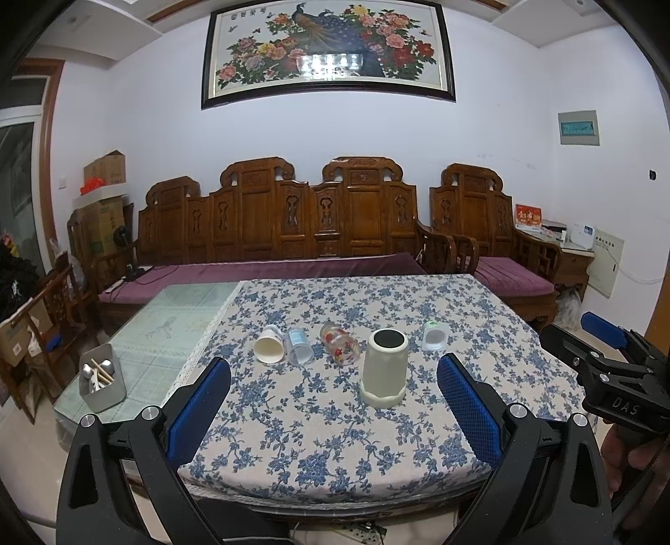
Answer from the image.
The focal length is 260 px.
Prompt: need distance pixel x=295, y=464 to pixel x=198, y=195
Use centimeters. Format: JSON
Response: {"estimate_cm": 182.8}

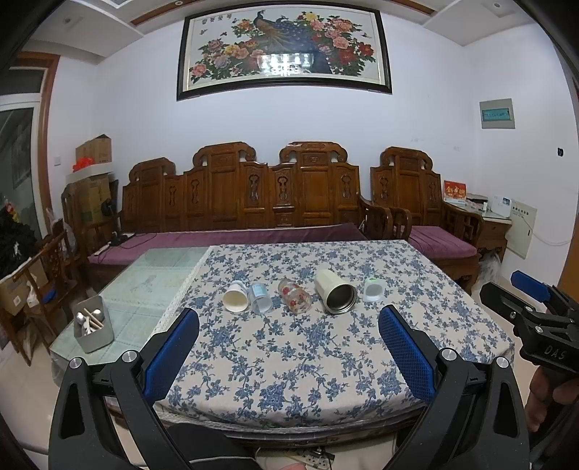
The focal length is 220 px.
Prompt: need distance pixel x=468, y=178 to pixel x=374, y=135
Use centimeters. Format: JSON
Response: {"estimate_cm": 110.5}

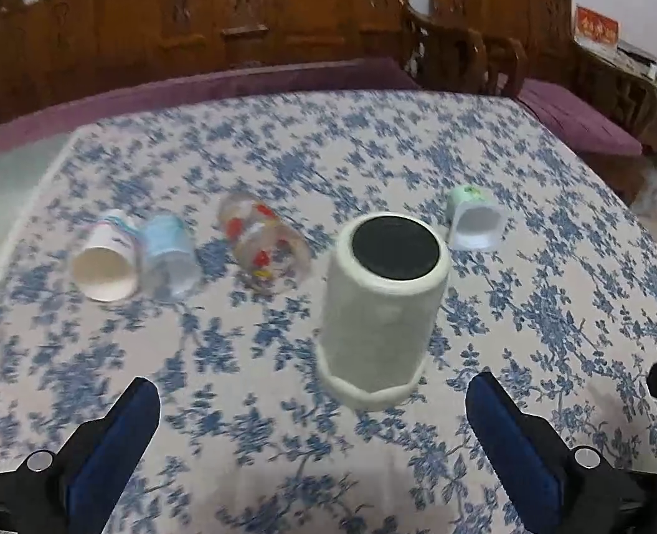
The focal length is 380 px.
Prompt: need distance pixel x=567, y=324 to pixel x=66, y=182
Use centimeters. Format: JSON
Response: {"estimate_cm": 72.5}

